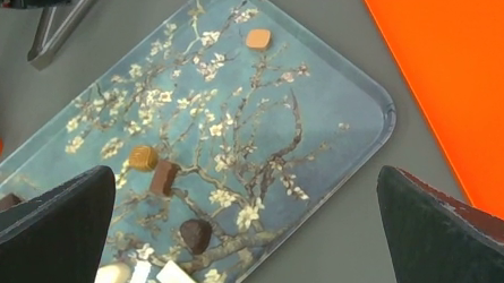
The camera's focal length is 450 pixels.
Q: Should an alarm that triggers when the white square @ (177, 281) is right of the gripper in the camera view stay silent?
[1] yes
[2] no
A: [1] yes
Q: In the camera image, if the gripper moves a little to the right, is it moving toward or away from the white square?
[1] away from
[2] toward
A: [1] away from
